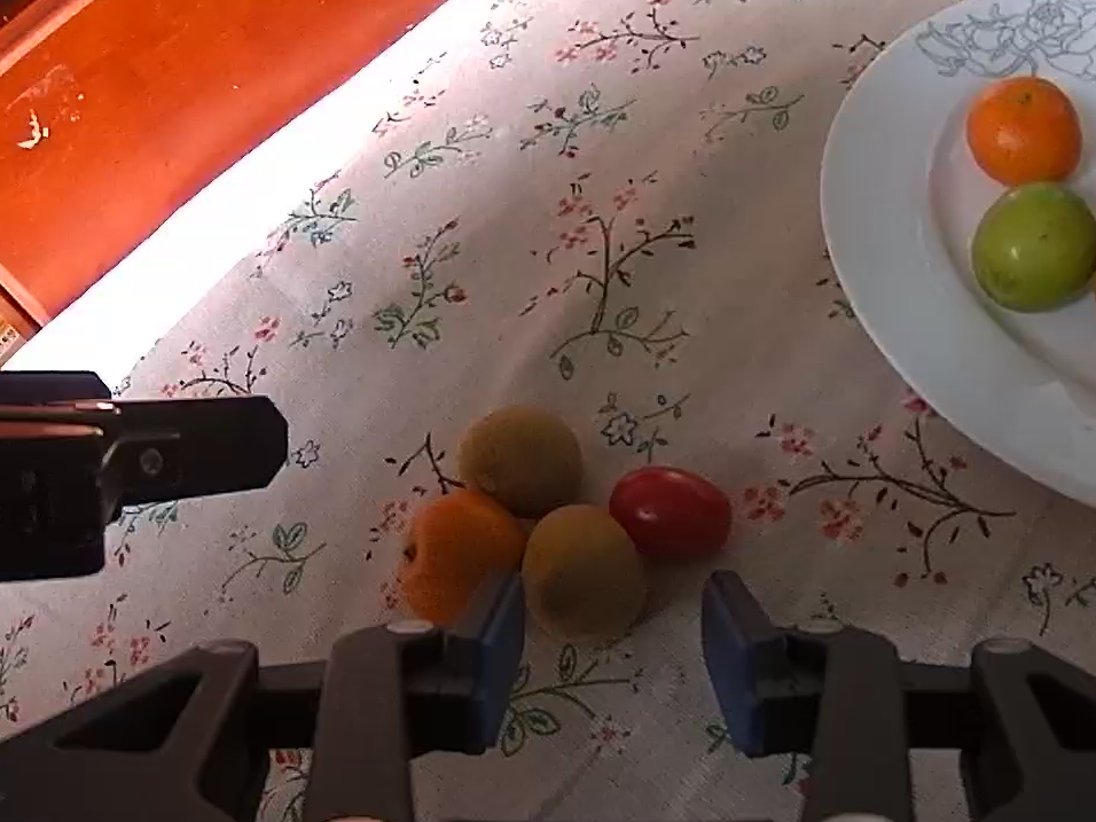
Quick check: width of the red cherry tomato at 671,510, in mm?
26 mm or so.
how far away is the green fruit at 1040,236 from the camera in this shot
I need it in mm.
The camera is 175 mm from the green fruit at 1040,236.
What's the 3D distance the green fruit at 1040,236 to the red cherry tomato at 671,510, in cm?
Best guess: 10.5 cm.
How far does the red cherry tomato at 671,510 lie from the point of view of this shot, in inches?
I'd say 7.2 in.
